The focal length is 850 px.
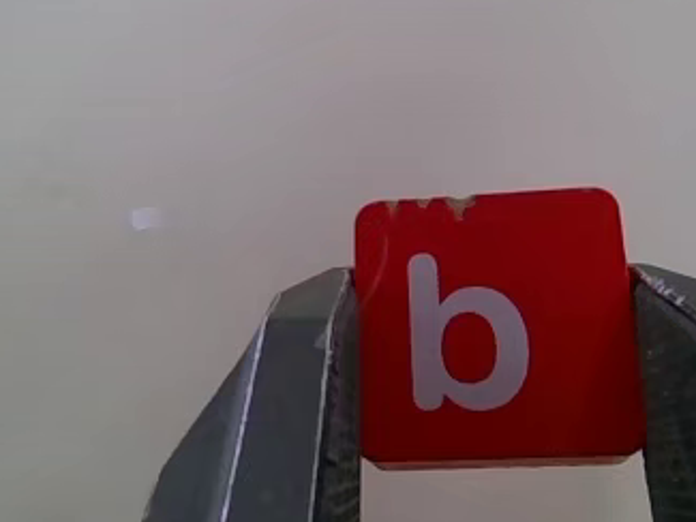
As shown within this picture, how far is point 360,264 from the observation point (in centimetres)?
10.0

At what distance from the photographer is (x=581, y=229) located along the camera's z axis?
9.7cm

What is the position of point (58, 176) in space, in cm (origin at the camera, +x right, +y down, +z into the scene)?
(-5.0, -1.5, 14.5)

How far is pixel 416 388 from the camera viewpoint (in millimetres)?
95

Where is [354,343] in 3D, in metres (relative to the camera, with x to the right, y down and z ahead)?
(0.001, 0.009, 0.093)

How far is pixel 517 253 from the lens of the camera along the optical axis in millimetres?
98

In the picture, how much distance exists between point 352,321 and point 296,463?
2.9 centimetres

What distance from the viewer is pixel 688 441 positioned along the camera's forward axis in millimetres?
76

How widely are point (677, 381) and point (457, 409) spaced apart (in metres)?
0.024

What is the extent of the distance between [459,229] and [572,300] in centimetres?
1.5

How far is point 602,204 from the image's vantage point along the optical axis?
0.321 feet

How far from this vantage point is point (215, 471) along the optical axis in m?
0.066

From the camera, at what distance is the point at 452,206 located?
0.329ft

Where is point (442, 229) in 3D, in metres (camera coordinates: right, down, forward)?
(0.011, -0.004, 0.100)

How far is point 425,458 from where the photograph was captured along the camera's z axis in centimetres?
9.2

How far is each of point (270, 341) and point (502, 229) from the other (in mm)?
33

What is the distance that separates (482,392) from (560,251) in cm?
1.9

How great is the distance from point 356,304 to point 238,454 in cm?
3.4
